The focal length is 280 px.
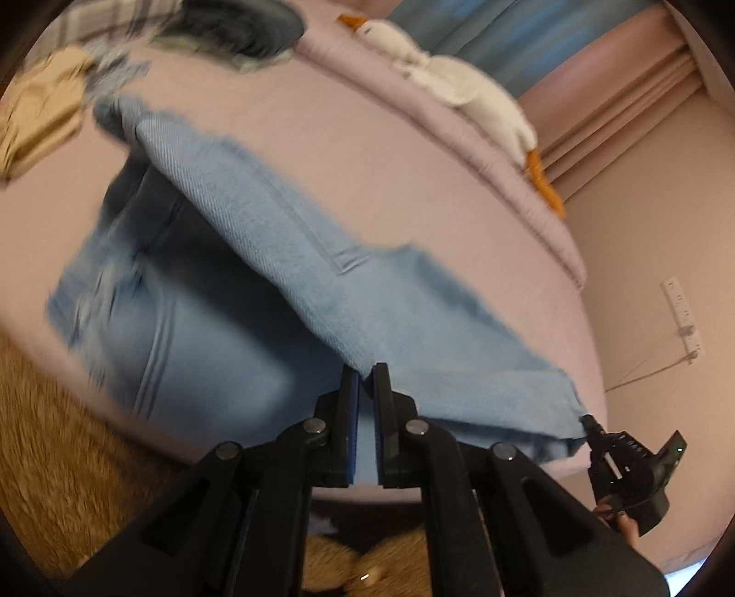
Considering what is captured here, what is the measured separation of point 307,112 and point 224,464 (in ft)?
1.35

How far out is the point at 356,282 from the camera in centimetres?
17.8

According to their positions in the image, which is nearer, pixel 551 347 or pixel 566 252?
pixel 551 347

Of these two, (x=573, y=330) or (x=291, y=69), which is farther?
(x=573, y=330)

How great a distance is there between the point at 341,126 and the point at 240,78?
0.580 feet

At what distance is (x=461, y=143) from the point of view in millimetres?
586

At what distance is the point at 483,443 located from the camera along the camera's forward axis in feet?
0.63

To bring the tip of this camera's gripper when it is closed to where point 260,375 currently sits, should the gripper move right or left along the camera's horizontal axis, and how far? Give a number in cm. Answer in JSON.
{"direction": "left", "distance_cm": 5.3}

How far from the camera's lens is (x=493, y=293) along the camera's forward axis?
383 millimetres

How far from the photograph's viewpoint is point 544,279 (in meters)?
0.60

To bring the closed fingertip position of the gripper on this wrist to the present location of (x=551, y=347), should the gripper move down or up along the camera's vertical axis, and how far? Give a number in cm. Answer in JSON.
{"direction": "down", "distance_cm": 5.3}

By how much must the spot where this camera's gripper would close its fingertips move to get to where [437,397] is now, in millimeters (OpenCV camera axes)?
(46, 31, 50)

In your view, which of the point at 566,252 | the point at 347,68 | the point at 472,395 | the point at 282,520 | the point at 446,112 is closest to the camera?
the point at 282,520

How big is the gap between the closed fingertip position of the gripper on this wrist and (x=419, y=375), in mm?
64

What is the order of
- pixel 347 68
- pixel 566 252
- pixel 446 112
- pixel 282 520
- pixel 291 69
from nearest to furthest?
1. pixel 282 520
2. pixel 291 69
3. pixel 347 68
4. pixel 446 112
5. pixel 566 252

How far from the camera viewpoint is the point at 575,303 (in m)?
0.75

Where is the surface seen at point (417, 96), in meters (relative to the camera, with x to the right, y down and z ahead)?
(0.112, -0.474, 0.519)

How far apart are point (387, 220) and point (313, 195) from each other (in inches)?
3.59

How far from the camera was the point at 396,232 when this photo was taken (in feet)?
0.99

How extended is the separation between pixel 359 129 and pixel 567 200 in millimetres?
1701

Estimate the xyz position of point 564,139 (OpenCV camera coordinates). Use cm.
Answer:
(112.7, -93.0, 113.1)

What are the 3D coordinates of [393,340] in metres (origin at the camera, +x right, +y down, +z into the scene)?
(0.015, 0.025, 0.178)

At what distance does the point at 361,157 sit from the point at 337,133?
5.1 centimetres

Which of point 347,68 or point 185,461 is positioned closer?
point 185,461

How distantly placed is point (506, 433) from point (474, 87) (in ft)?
2.93

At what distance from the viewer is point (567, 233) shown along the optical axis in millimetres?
837

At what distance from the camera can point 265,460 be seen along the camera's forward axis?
61mm
